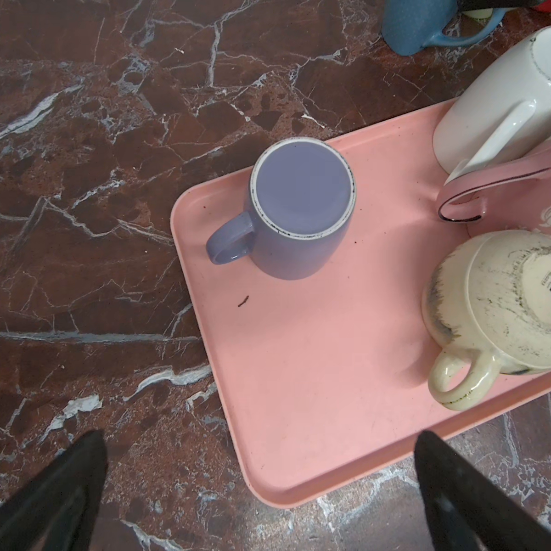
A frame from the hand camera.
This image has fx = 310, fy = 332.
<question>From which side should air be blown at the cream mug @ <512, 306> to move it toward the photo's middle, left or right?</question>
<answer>Right</answer>
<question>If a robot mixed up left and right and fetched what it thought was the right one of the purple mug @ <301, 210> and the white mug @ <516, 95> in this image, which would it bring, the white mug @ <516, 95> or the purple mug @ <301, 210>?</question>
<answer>The purple mug</answer>
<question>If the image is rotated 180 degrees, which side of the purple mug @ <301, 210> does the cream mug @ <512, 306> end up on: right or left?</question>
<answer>Left</answer>
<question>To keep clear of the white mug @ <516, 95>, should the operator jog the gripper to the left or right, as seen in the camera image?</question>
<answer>Left</answer>
